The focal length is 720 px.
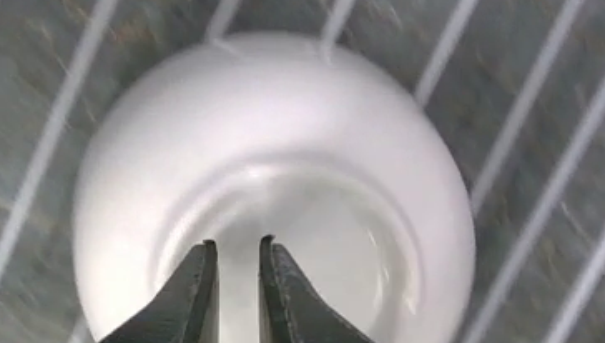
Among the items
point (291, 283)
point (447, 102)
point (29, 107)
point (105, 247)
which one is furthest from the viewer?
point (447, 102)

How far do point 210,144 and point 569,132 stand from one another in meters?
0.14

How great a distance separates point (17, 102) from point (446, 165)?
0.427ft

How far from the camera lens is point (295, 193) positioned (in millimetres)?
158

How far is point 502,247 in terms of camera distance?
0.817 feet

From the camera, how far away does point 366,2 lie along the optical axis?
8.98 inches

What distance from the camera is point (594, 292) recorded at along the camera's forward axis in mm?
257

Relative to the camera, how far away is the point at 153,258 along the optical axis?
0.16 m

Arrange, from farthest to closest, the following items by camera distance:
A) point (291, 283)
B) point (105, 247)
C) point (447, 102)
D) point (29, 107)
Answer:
1. point (447, 102)
2. point (29, 107)
3. point (105, 247)
4. point (291, 283)

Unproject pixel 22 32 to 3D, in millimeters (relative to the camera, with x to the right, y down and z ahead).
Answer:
(-86, -42, 213)

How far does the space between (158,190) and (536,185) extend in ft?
0.47

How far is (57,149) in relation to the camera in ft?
0.72

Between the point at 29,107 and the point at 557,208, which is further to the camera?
the point at 557,208

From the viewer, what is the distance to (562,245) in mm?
252

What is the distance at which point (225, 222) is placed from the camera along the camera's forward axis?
15.7 cm

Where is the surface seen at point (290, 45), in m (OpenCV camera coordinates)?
(-0.003, -0.031, 0.176)

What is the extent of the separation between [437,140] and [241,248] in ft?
0.19

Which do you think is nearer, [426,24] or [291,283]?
[291,283]

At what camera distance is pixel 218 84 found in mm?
164

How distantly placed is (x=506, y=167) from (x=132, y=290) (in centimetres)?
13.8

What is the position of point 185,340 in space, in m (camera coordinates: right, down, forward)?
(-0.015, 0.022, 0.092)
